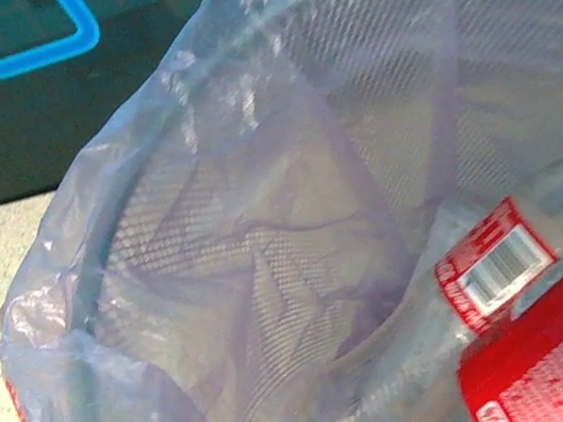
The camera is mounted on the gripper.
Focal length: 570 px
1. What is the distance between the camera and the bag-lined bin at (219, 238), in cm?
23.1 centimetres.
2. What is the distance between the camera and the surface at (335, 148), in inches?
10.3 inches.
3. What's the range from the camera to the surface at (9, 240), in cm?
62.6 centimetres.
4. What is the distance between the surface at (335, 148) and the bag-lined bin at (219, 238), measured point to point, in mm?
70 millimetres.
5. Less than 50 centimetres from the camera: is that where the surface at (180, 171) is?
Yes.
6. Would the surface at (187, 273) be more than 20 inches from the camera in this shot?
No.
